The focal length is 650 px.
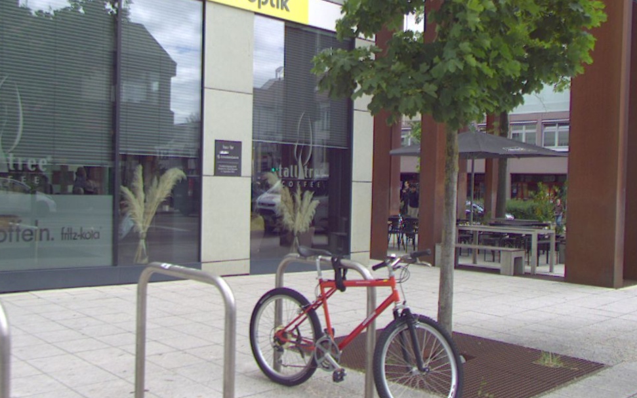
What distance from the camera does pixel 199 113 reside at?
30.6 ft

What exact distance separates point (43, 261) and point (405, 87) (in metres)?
5.05

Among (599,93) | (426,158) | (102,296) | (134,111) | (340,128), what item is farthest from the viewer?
(426,158)

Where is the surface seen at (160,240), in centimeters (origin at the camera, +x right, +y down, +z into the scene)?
(-239, 61, 962)

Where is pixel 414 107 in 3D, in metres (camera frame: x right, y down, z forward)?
(0.81, -0.75, 5.70)

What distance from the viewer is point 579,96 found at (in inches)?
428

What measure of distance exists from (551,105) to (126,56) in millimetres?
22453

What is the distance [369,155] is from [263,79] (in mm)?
2679

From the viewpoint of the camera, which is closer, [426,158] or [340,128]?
[340,128]

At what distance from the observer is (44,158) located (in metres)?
7.60

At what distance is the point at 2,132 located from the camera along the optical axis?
7.31m

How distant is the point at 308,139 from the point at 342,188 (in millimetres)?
1238

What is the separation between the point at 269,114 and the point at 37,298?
4711 mm

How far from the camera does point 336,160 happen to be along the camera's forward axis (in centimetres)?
1175

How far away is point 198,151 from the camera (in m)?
9.36

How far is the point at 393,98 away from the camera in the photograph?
506 cm

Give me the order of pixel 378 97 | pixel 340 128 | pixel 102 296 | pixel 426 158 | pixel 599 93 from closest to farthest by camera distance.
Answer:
pixel 378 97, pixel 102 296, pixel 599 93, pixel 340 128, pixel 426 158

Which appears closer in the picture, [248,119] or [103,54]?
[103,54]

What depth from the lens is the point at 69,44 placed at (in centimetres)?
788

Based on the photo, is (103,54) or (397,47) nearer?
(397,47)

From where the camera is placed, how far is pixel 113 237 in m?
8.38

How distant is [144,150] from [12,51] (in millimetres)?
2079

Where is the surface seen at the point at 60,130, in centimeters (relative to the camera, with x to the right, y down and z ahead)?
(-324, -84, 785)
